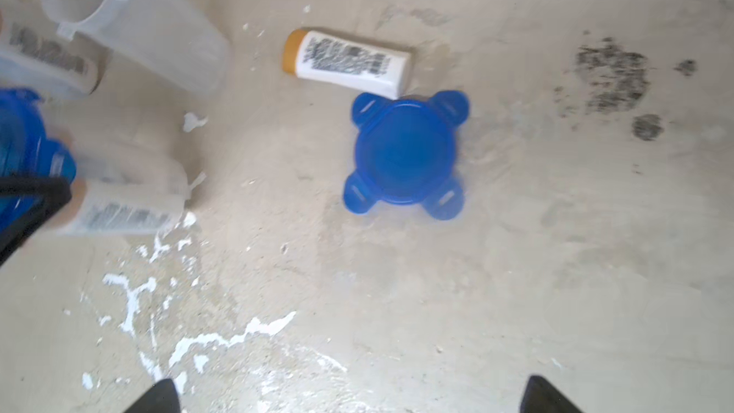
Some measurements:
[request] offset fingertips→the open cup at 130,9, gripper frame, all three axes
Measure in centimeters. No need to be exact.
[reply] Left: 16 cm, then up: 8 cm, then forward: 24 cm.
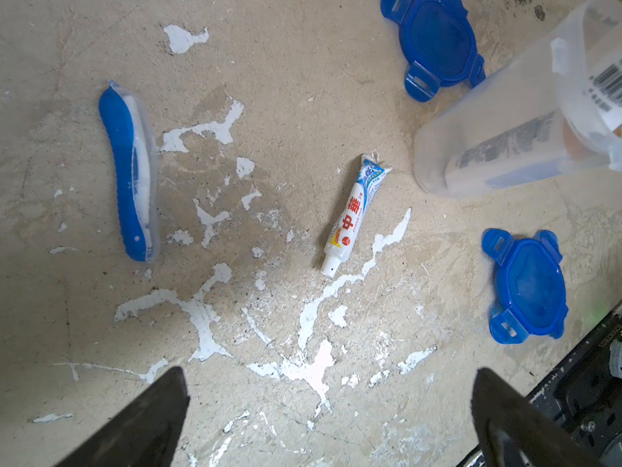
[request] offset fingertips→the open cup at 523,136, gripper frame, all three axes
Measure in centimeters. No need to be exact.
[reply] Right: 11 cm, then up: 5 cm, then forward: 11 cm.
